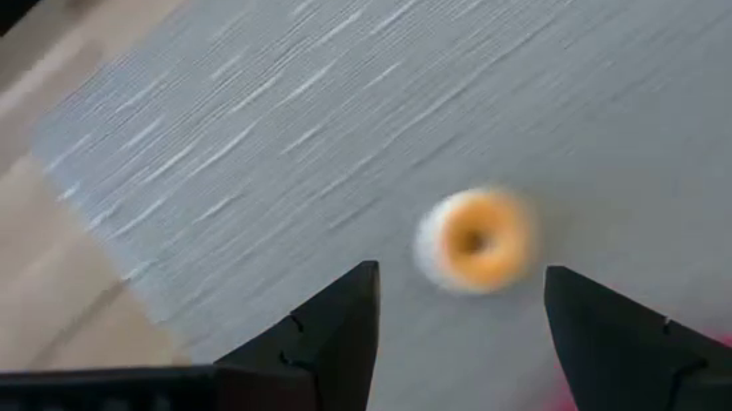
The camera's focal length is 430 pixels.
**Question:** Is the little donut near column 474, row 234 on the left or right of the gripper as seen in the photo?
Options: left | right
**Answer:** right

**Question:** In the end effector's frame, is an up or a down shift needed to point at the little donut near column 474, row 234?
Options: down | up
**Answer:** down

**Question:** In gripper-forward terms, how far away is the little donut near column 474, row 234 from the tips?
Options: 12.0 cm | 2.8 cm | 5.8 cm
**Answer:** 12.0 cm

